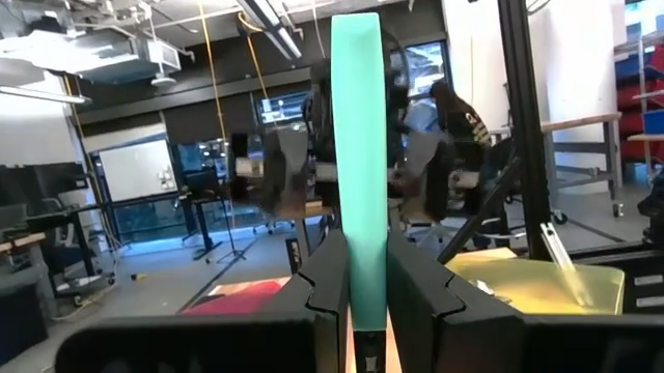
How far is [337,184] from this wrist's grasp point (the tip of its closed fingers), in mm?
140

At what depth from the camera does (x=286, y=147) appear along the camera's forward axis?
0.756 ft

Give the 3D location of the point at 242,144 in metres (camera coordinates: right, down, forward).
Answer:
(-0.070, -0.034, 0.251)

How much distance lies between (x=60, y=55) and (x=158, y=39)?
1.097 meters

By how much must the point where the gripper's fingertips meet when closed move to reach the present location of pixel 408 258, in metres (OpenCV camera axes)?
(0.008, -0.002, -0.025)

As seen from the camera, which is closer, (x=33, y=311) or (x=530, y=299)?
(x=530, y=299)

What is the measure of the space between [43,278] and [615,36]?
20.567ft

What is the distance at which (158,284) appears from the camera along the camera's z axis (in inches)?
141.45

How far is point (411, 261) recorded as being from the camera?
3.27 inches

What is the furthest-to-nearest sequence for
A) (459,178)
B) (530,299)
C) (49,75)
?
(49,75), (530,299), (459,178)

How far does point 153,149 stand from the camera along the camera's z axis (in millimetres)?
4679

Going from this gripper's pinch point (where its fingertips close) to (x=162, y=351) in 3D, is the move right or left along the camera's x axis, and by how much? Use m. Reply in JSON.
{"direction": "left", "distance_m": 0.029}

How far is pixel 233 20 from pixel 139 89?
1680 millimetres

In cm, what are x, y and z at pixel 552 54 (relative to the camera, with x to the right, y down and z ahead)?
(240.9, -150.5, 369.3)

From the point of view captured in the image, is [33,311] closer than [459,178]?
No

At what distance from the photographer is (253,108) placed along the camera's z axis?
4.637m

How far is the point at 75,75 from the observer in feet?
15.049

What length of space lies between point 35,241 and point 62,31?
2.161 metres

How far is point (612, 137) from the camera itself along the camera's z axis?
3.238 meters

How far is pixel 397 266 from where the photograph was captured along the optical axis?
3.33 inches

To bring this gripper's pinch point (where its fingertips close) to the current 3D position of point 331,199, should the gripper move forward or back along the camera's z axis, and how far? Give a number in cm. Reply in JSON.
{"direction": "forward", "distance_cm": 14.7}

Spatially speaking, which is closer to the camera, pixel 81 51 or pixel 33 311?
pixel 33 311

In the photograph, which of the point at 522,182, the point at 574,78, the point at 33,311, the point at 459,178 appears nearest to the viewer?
the point at 459,178

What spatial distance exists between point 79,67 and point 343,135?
5.426 meters

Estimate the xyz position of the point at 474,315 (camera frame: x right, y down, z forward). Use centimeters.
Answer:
(2.4, 2.2, 5.7)

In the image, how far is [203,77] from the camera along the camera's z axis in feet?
15.210

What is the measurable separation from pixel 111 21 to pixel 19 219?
2.202 metres
